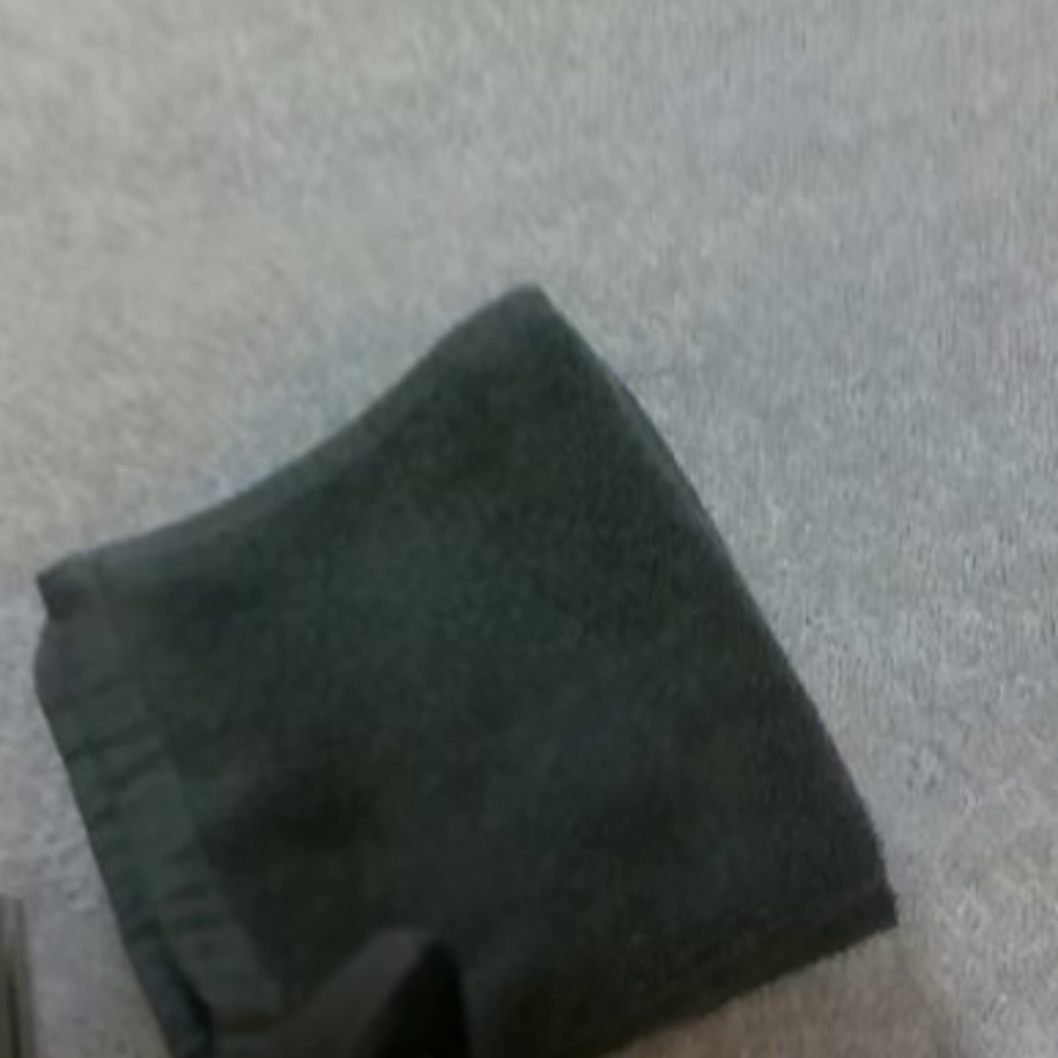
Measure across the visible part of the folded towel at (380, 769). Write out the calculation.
True span ~ 14.8 cm
Endpoints: (112, 903), (745, 587)
Span in the image = sqrt((745 - 112)**2 + (903 - 587)**2) = 707 px
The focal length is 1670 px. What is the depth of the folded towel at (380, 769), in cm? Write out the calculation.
Distance from the camera = focal length * true span / span in the image = 1670 * 14.8 / 707 = 35.0 cm
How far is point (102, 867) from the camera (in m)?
0.354
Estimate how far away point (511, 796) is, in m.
0.355
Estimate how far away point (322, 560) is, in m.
0.372
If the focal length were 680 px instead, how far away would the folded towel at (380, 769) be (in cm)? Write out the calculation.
Distance from the camera = focal length * true span / span in the image = 680 * 14.8 / 707 = 14.2 cm
